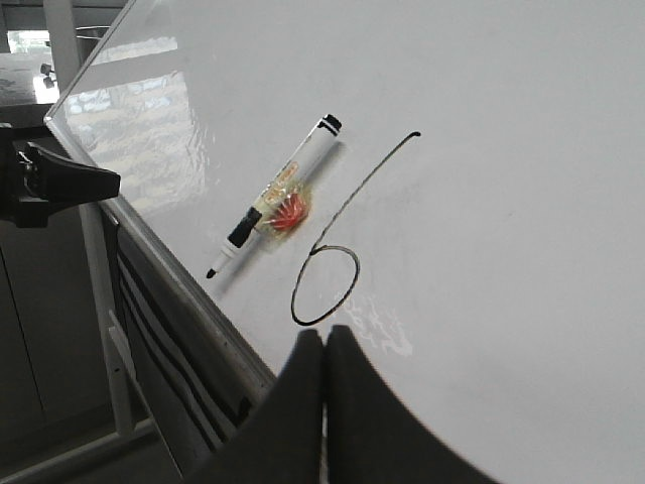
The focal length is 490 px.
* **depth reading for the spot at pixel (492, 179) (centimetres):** 26.4
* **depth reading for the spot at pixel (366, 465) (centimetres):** 6.3
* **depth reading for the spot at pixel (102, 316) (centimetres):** 102.0
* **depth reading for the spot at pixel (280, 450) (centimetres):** 6.7
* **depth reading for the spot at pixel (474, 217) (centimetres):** 26.1
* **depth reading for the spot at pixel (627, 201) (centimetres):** 22.0
